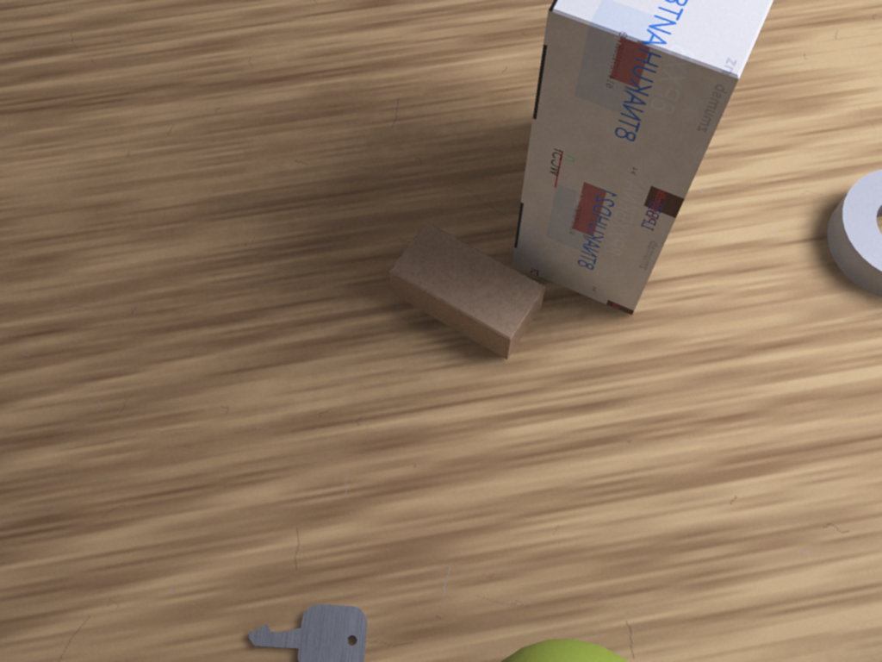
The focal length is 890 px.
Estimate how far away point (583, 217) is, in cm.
37.9
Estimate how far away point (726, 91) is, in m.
0.282
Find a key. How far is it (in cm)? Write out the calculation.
Location: (321, 634)
Opposite edges: (249, 633), (366, 633)
Size in the image = 366 - 249 = 117 px
Real size ≈ 4.9 cm
Depth = focal length × real size / size in the image = 890 × 4.9 / 117 = 37.3 cm
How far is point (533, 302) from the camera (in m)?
0.409
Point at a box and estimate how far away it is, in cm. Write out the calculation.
Location: (624, 134)
Opposite edges: (537, 86), (702, 158)
Size in the image = √((702 - 537)² + (158 - 86)²) = 180 px
Real size ≈ 6.4 cm
Depth = focal length × real size / size in the image = 890 × 6.4 / 180 = 31.6 cm
